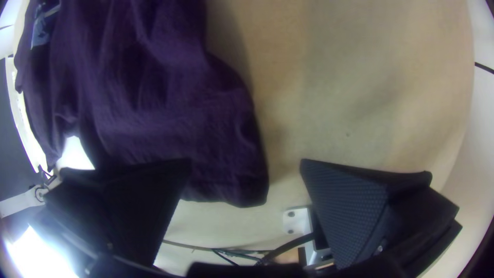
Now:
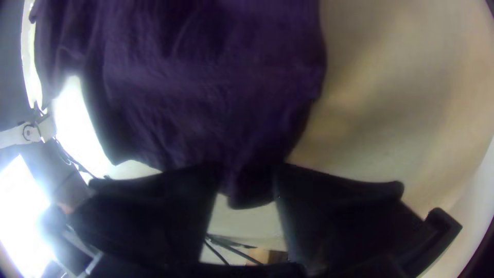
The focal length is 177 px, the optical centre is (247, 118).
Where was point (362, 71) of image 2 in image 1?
[289, 74]
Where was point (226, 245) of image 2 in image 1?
[242, 255]
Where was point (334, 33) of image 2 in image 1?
[254, 54]
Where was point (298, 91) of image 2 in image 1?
[234, 110]
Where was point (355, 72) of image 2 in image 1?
[283, 77]
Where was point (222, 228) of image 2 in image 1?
[233, 239]
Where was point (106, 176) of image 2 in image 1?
hidden
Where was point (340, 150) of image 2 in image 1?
[297, 143]
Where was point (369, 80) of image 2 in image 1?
[299, 79]
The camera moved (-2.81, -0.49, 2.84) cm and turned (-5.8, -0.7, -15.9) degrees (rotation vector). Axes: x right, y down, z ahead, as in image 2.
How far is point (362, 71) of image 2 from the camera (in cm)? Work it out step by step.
In image 1: (289, 74)
Lens distortion: too large to triangulate
Depth ≈ 8.5 cm
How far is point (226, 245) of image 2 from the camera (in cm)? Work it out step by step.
In image 1: (242, 255)
Lens distortion: too large to triangulate
Depth ≈ 19.3 cm
